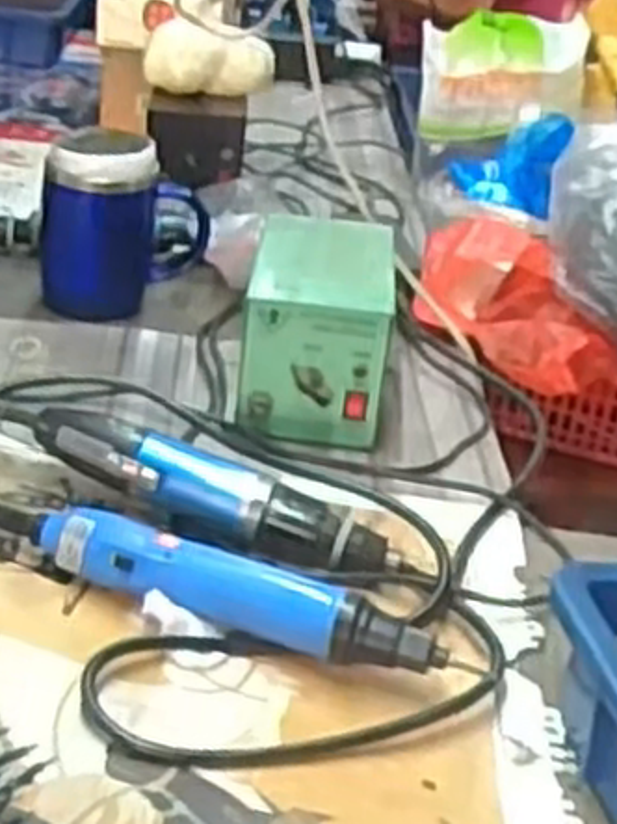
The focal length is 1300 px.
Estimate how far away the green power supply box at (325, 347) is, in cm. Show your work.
Edges: (332, 219), (299, 442)
Real size parallel to the image plane ≈ 14.7 cm
Size in the image = sqrt((332 - 299)^2 + (442 - 219)^2) = 225 px
Distance = focal length * real size / size in the image = 1300 * 14.7 / 225 = 84.9 cm
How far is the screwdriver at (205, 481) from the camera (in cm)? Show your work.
Edges: (33, 427), (424, 574)
Real size parallel to the image plane ≈ 22.6 cm
Size in the image = sqrt((424 - 33)^2 + (574 - 427)^2) = 418 px
Distance = focal length * real size / size in the image = 1300 * 22.6 / 418 = 70.3 cm
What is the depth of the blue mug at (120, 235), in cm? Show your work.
Edges: (109, 129), (109, 322)
Real size parallel to the image plane ≈ 14.2 cm
Size in the image = 322 - 129 = 193 px
Distance = focal length * real size / size in the image = 1300 * 14.2 / 193 = 95.6 cm
